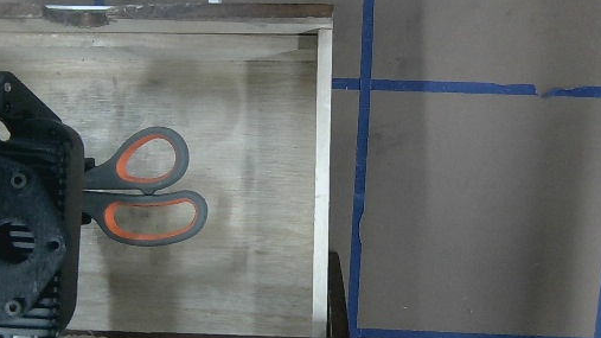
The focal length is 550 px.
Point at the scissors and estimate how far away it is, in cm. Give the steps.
Position in the image: (114, 174)
Opposite edges: (123, 143), (157, 245)
Size in pixels = sqrt((157 - 123)**2 + (245 - 143)**2) = 108 px
Physical size ~ 7.7 cm
Depth = focal length * physical size / size in pixels = 550 * 7.7 / 108 = 39.2 cm
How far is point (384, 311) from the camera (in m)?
0.528
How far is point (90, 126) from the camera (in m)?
0.400
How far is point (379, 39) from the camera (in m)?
0.488
